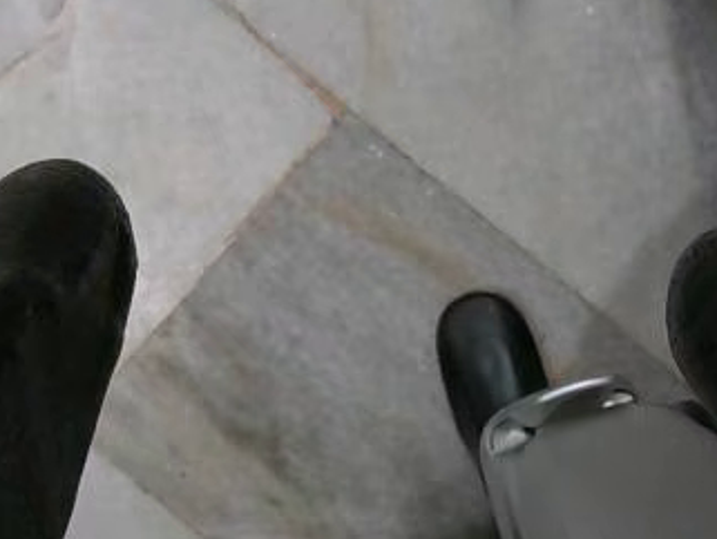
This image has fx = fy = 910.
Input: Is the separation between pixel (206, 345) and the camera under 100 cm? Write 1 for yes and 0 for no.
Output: 1
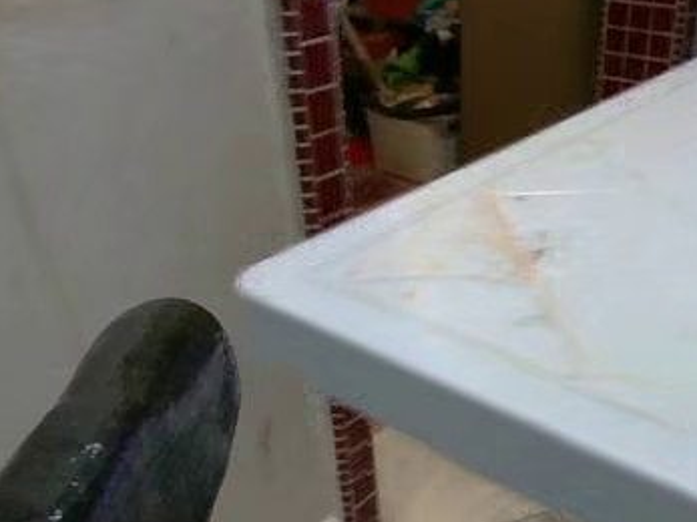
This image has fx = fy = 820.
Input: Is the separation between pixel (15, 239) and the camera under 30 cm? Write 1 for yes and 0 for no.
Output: 0
